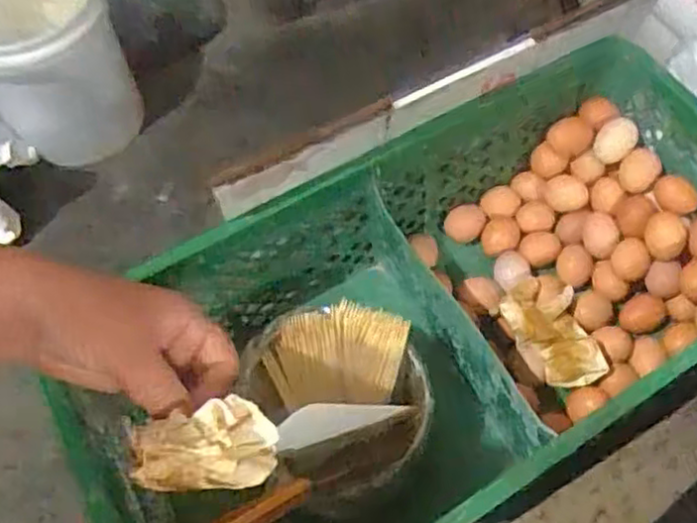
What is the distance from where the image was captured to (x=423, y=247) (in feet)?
2.615

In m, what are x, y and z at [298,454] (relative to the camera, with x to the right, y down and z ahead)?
(-0.040, 0.168, 0.625)

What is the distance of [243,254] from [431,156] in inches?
8.67

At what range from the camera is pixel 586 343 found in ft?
2.198

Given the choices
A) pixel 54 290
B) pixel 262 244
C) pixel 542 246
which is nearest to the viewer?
pixel 54 290

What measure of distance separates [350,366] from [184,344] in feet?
0.867

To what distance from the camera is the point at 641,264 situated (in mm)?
719

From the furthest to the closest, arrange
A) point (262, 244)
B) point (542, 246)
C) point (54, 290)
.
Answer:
point (542, 246) → point (262, 244) → point (54, 290)

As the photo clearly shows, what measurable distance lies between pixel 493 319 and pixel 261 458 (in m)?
0.394

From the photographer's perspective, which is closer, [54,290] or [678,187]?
[54,290]

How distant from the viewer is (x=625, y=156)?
0.755 metres

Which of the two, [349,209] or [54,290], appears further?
[349,209]

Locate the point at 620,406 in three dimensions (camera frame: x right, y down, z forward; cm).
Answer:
(21.4, 11.4, 53.0)

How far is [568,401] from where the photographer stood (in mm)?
696

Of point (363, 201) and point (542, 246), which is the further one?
point (542, 246)

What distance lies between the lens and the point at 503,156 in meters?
0.792

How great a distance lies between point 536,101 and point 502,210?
137 mm

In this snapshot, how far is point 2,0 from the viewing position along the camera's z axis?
4.419 ft

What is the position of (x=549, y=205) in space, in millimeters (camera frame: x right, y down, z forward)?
(239, -66, 801)

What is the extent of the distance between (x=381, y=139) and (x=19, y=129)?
109.6cm

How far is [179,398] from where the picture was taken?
37.0cm

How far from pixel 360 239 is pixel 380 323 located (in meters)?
0.144

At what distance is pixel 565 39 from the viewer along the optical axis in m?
0.687
